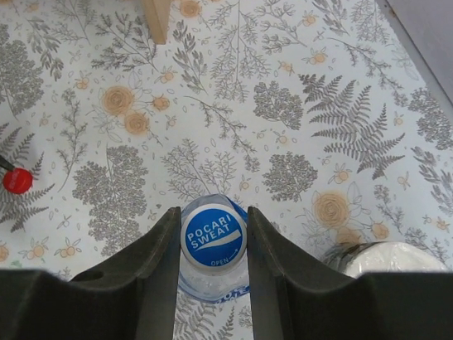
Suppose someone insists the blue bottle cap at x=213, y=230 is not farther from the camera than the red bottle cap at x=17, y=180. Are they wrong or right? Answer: Right
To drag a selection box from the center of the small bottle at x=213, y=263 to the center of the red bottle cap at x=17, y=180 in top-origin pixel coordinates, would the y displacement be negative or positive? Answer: Negative
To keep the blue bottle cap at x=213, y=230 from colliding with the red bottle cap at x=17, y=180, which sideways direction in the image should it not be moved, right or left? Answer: Left
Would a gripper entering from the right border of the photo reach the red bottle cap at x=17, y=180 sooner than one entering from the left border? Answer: No
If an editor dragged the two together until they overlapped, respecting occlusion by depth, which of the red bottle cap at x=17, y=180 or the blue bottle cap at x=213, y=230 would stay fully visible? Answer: The blue bottle cap
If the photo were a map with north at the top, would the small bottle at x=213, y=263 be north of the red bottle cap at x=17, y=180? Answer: No
